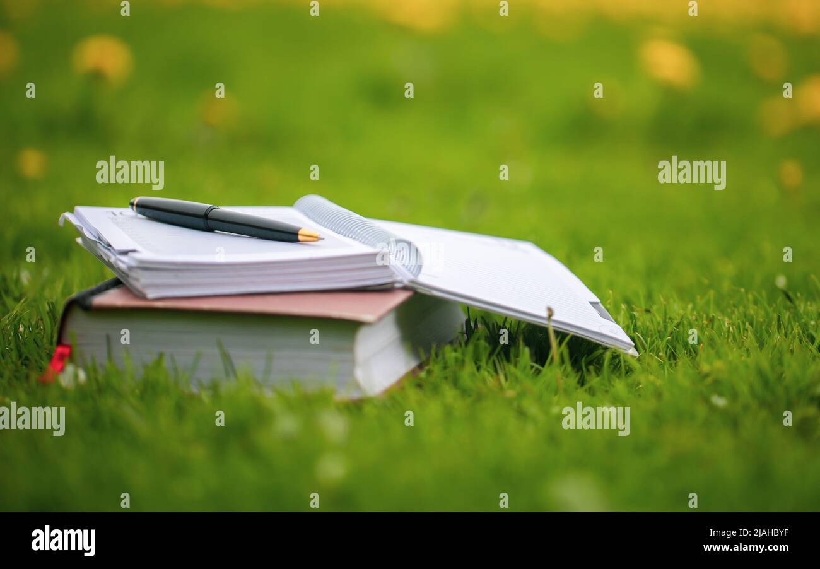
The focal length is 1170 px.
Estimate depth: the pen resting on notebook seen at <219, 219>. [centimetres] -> Its depth is about 77.4 centimetres.
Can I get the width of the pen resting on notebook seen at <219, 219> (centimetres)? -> 1.4 centimetres wide.
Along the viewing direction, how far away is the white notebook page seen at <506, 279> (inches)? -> Somewhere near 30.4 inches.
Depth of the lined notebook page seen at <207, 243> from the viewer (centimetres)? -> About 74.6 centimetres.
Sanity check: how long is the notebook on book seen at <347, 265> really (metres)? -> 0.340 metres or so.
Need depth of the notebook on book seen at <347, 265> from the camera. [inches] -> Approximately 28.2 inches.
